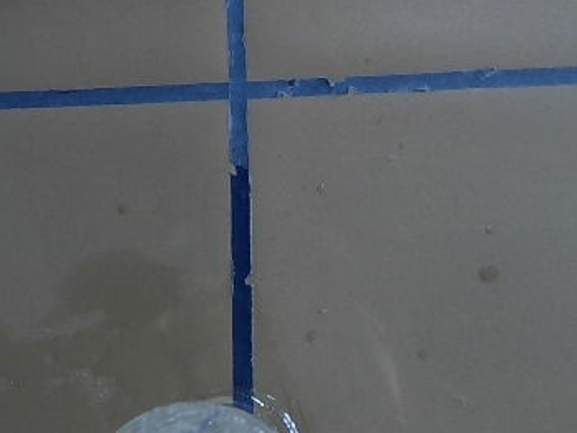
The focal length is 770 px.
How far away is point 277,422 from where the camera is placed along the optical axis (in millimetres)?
388

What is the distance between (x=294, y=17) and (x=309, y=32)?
0.040ft

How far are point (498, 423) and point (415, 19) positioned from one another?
214 mm

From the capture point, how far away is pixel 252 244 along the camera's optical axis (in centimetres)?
40.2

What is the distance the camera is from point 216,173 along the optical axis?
0.408 m

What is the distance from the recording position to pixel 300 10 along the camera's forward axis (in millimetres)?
421

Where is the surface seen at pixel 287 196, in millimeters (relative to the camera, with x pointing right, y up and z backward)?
(-1, 11, -405)

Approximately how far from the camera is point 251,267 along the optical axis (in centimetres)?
40.0

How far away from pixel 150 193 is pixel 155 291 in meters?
0.052

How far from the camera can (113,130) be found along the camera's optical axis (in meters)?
0.412

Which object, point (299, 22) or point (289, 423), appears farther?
point (299, 22)

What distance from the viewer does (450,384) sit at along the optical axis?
39.0 cm

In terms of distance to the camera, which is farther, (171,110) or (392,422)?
(171,110)

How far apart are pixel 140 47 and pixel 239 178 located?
0.093m

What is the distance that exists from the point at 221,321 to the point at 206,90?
12.5cm

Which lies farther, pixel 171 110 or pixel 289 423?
pixel 171 110

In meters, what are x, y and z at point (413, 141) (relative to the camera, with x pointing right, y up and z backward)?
(0.066, 0.040, -0.409)

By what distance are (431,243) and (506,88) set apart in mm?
92

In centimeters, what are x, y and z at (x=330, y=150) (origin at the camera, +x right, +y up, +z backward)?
(2.2, 3.5, -40.9)

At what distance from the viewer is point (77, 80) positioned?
41.7cm

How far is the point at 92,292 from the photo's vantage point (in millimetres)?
399
